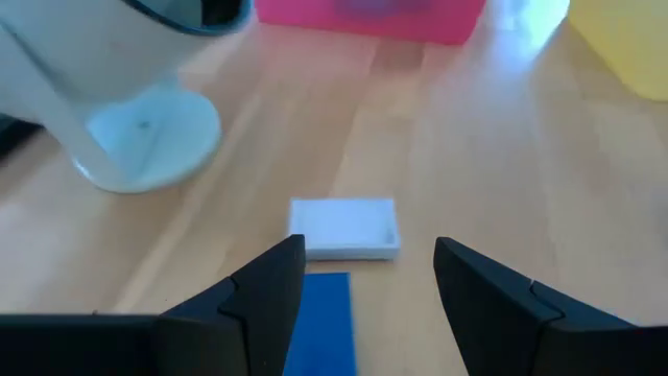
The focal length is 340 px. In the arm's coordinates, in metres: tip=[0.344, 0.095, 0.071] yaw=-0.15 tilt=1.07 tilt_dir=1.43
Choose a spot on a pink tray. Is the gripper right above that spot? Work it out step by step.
Pink tray: pixel (436, 21)
Going straight down, the gripper lands at: (359, 334)
Error right in the image ≈ 0.085 m
Error up in the image ≈ 0.282 m
Image right, in the arm's axes = (cos(yaw), sin(yaw)) = (cos(-0.15), sin(-0.15)) = (0.989, -0.149)
Image up, in the arm's axes = (-sin(yaw), cos(yaw)) = (0.149, 0.989)
Move = error right * image right + error up * image up = 0.085 * (0.989, -0.149) + 0.282 * (0.149, 0.989) = (0.126, 0.266) m
Goal = tip + move = (0.344, 0.095) + (0.126, 0.266) = (0.470, 0.361) m
Length of the move = sqrt(0.126^2 + 0.266^2) = 0.294 m
Lined up (within 0.02 m)? 0.294 >= 0.02, so no
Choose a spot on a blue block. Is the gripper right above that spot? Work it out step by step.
Blue block: pixel (320, 353)
Going straight down, the gripper lands at: (359, 334)
Error right in the image ≈ -0.018 m
Error up in the image ≈ -0.014 m
Image right, in the arm's axes = (cos(yaw), sin(yaw)) = (cos(-0.15), sin(-0.15)) = (0.989, -0.149)
Image up, in the arm's axes = (-sin(yaw), cos(yaw)) = (0.149, 0.989)
Move = error right * image right + error up * image up = -0.018 * (0.989, -0.149) + (-0.014) * (0.149, 0.989) = (-0.020, -0.011) m
Goal = tip + move = (0.344, 0.095) + (-0.020, -0.011) = (0.324, 0.084) m
Length of the move = sqrt((-0.020)^2 + (-0.011)^2) = 0.023 m
Lined up (within 0.02 m)? 0.023 >= 0.02, so no
